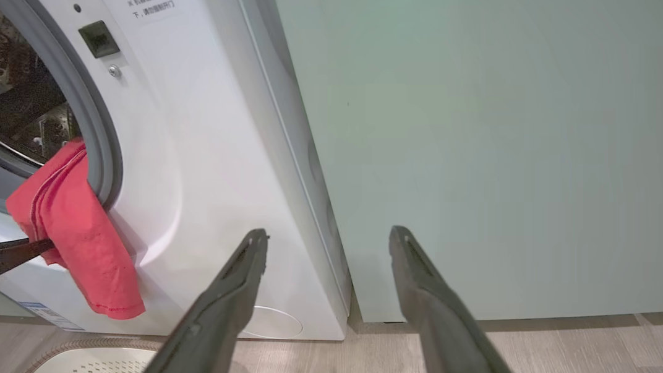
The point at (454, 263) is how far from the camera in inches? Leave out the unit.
12.7
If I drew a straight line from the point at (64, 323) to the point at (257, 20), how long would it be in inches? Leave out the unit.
28.4
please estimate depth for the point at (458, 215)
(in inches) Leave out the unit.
10.9
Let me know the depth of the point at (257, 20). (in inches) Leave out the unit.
7.7
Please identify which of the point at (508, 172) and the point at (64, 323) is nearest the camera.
point at (508, 172)
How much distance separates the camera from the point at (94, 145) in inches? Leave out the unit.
10.7
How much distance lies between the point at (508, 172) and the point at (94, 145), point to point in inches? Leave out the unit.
14.3
